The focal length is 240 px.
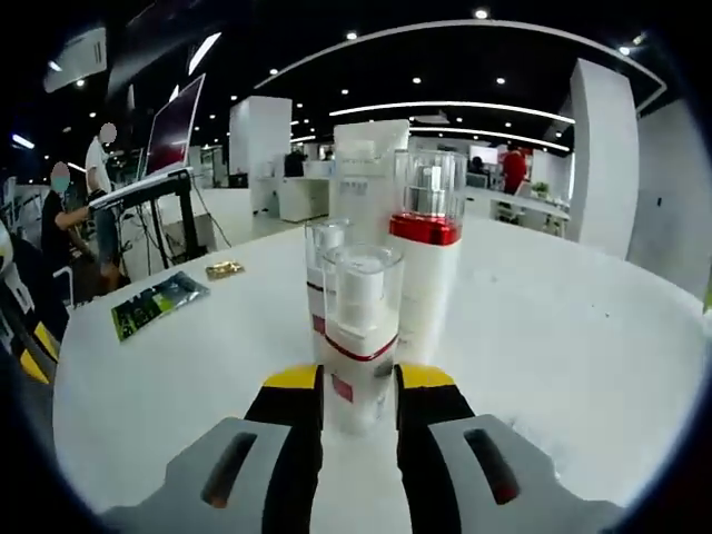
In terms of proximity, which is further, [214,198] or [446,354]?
[214,198]

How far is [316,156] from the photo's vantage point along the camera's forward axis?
480.7cm

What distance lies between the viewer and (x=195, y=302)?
257 millimetres

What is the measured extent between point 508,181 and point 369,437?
4212 mm

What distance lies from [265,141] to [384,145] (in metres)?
4.743

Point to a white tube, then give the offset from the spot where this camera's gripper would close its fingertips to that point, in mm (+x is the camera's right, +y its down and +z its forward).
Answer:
(365, 178), offset (-7, -108, 15)

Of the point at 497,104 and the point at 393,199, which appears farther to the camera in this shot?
the point at 497,104

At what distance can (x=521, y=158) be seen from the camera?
293.9cm

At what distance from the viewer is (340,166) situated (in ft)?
0.498

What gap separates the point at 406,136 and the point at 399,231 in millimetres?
61

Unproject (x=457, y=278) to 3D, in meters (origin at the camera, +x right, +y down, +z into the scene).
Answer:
(0.152, 0.025, 0.336)

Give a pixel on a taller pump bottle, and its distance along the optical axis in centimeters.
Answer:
(424, 267), 11.7 centimeters

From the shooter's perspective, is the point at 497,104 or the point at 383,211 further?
the point at 497,104

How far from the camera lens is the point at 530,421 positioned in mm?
110

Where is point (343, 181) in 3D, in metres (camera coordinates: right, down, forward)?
(-0.010, -0.054, 0.153)

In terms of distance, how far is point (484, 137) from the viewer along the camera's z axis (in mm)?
4463

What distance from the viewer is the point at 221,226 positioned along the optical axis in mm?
1693

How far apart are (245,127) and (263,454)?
4.967 m

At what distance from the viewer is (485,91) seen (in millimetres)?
3007

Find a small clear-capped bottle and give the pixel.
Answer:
(359,334)
